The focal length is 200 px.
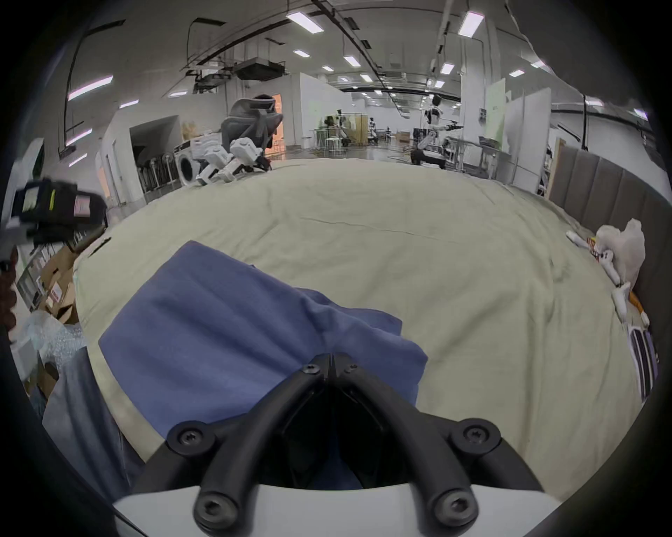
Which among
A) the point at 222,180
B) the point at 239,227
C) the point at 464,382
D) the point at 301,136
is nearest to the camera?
the point at 464,382

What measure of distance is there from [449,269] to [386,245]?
0.086m

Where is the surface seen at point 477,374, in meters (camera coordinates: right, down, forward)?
(0.108, 0.081, 0.113)

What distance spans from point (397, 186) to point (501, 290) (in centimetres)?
39.5

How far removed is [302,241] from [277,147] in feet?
22.684

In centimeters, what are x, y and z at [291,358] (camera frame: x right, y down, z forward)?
(-2.5, 5.1, 10.4)

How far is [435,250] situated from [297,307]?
0.666 ft

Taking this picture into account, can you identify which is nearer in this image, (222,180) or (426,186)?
(426,186)

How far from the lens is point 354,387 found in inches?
2.71

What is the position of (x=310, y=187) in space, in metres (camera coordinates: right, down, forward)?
(-0.067, -0.210, 0.483)

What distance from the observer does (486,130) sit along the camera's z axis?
2.514m

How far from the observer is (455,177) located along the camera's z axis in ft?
2.215

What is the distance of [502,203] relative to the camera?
1.428 feet

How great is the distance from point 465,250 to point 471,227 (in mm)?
96

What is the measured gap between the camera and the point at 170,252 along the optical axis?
0.267 m

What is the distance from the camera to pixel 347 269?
216mm

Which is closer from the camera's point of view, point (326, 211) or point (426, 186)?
point (326, 211)

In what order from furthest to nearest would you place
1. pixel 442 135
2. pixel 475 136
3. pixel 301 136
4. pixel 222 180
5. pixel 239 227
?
pixel 301 136
pixel 475 136
pixel 442 135
pixel 222 180
pixel 239 227

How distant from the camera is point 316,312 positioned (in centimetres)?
11.8

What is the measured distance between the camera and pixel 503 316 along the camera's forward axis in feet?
0.492

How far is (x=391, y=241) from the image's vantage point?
0.261m

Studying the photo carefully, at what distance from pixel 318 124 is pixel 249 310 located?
7227mm

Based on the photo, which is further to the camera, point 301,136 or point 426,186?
point 301,136
